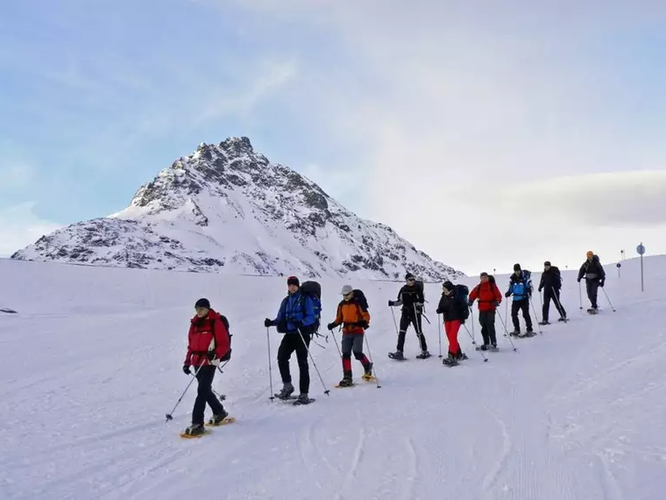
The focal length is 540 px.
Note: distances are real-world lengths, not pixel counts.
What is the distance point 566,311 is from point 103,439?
52.6 feet

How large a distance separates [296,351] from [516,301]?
814 cm

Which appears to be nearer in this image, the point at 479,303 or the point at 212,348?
the point at 212,348

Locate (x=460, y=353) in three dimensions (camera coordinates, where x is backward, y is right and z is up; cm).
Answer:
(-1160, 272, -222)

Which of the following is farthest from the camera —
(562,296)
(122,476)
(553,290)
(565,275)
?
(565,275)

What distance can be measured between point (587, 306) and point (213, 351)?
1603cm

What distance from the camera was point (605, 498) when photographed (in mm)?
4415

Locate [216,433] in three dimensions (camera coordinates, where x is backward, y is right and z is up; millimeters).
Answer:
(-6936, -1495, -2348)

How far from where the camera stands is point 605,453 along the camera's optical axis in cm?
536

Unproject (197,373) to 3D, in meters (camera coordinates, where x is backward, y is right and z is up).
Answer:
(-7.24, -1.81, -1.64)

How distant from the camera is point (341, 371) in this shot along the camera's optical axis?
1143 cm

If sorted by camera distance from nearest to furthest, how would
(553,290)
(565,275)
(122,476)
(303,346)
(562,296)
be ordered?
(122,476), (303,346), (553,290), (562,296), (565,275)

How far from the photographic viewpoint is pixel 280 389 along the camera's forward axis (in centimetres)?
962

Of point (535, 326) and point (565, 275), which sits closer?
point (535, 326)

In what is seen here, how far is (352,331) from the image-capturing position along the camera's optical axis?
9977 millimetres

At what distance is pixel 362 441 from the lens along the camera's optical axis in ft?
20.7

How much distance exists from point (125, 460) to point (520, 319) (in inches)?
586

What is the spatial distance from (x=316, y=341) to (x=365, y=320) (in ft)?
17.4

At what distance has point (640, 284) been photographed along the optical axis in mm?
23135

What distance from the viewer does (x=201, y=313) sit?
24.4 ft

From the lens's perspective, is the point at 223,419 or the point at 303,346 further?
the point at 303,346

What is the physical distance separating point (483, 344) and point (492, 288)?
1.41 meters

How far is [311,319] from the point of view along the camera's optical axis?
8.80 meters
